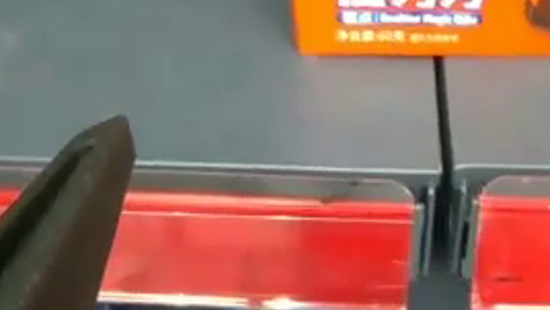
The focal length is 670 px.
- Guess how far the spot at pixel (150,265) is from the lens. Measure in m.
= 0.232
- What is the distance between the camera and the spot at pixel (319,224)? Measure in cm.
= 21.2
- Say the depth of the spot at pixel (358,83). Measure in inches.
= 9.4
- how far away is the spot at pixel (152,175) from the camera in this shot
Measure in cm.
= 22.3
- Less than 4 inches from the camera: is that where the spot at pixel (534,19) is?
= No
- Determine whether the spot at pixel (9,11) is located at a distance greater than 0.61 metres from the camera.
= No
